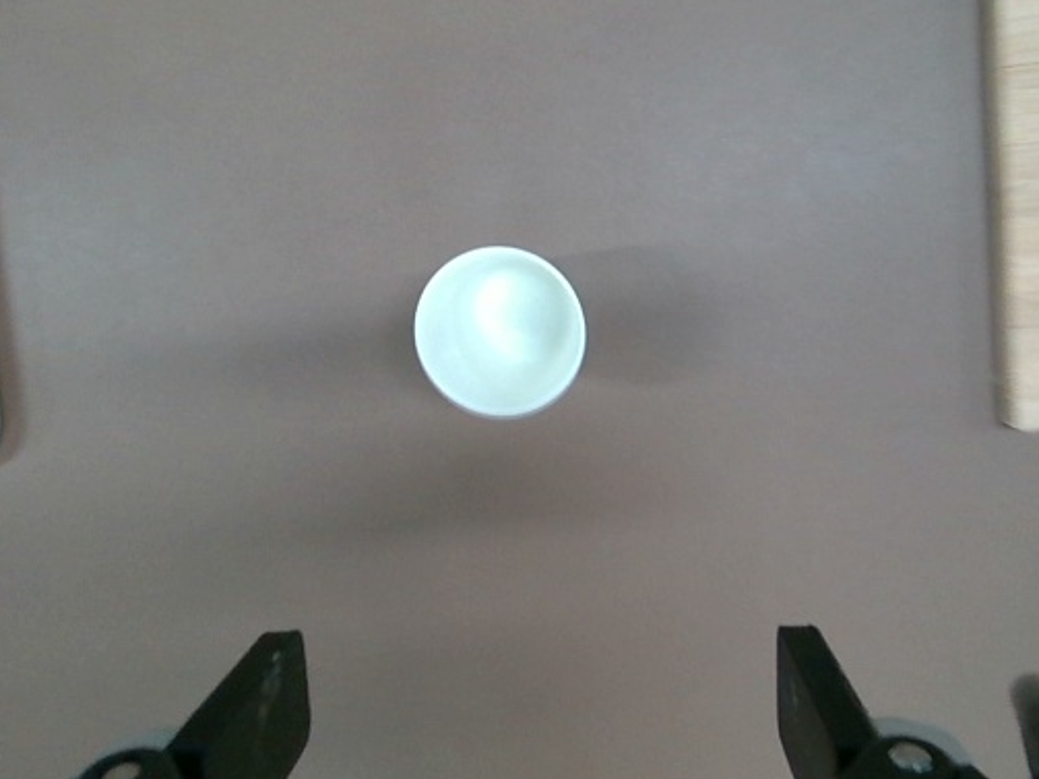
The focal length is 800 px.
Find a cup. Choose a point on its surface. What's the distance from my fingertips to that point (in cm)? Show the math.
Where the fingertips would meet: pixel (541, 639), depth ≈ 16.4 cm
Cup: pixel (498, 315), depth ≈ 42.4 cm
Forward = object depth − fingertip depth = 42.4 − 16.4 = 26.0 cm
Right of the fingertips ≈ -3.9 cm
Down from the fingertips ≈ -7.7 cm
Straight-line distance = √(forward² + right² + down²) = √(26.0² + (-3.9)² + (-7.7)²) = 27.4 cm
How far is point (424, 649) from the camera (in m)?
0.466
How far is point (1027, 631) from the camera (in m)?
0.443
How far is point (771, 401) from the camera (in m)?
0.434
